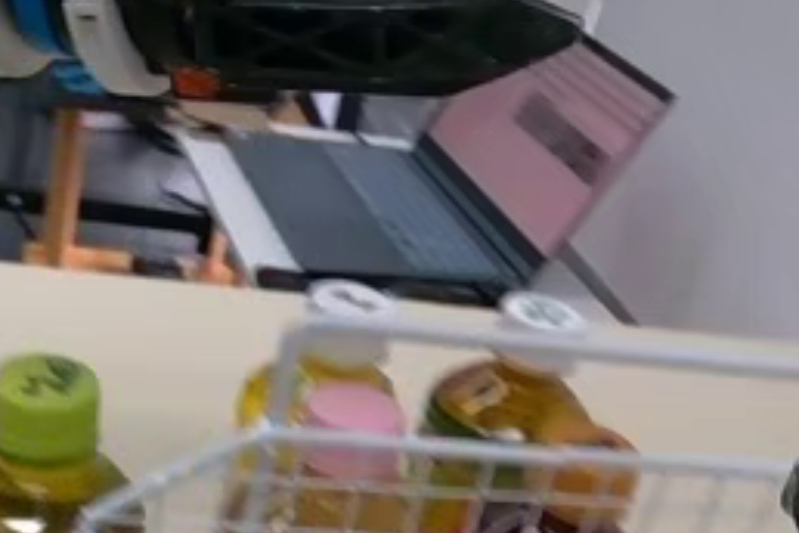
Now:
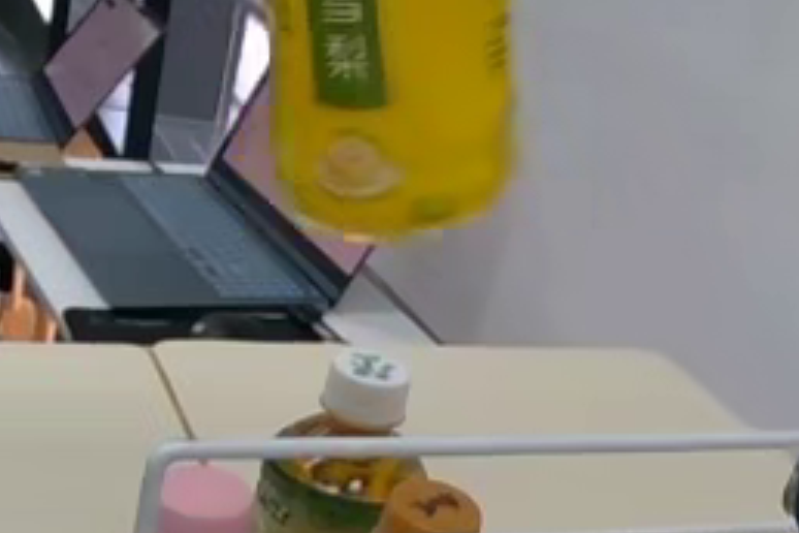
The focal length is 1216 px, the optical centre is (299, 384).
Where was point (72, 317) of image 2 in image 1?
[264, 277]
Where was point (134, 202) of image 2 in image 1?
[336, 171]
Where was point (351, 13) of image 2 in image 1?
moved
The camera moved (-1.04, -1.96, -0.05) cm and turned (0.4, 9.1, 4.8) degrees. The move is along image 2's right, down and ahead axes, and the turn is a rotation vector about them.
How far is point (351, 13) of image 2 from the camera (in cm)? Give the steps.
Same point in image 1: it moved, so can't triangulate
Depth ≈ 23.6 cm
